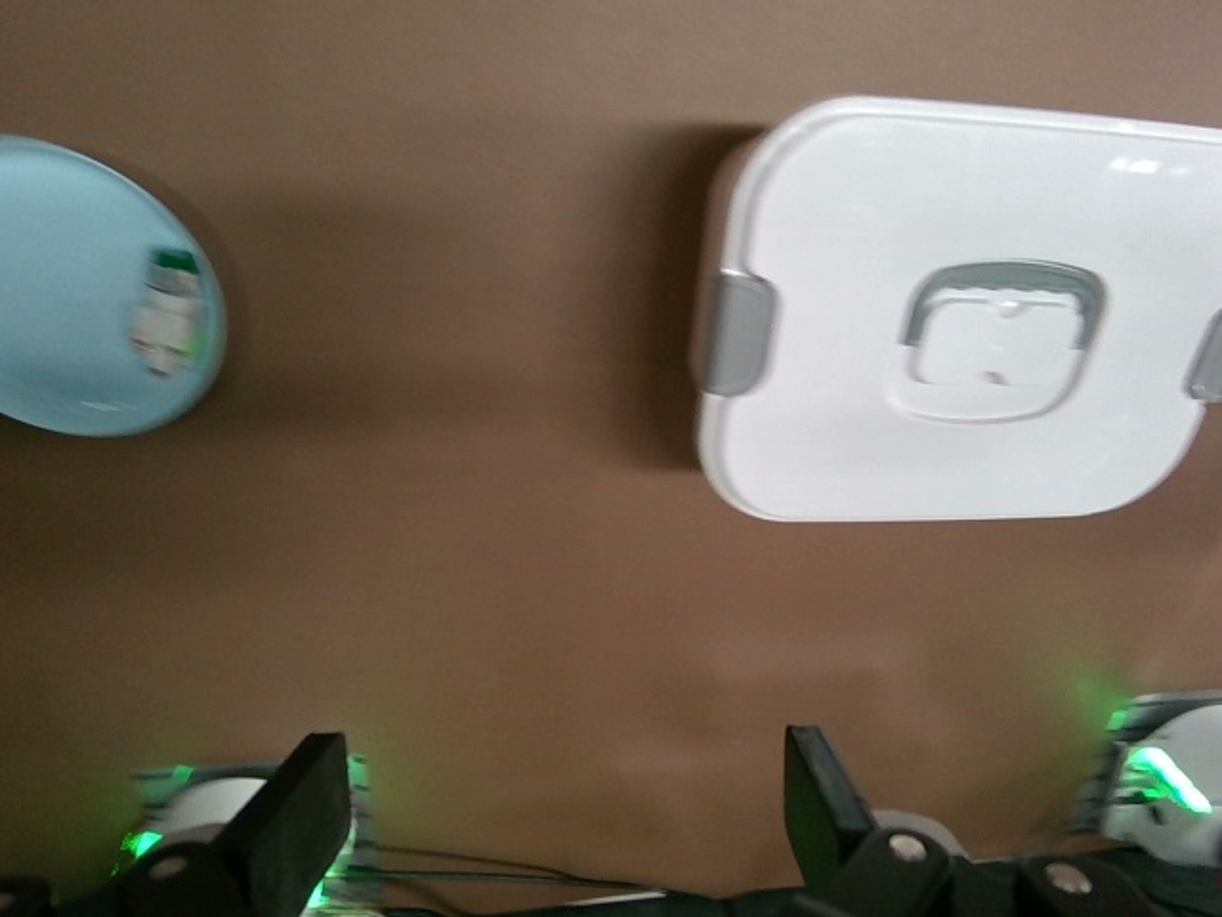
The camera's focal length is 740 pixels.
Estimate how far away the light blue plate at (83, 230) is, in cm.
48.2
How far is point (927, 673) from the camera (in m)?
0.762
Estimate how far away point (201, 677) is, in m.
0.625
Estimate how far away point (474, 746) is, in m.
0.711
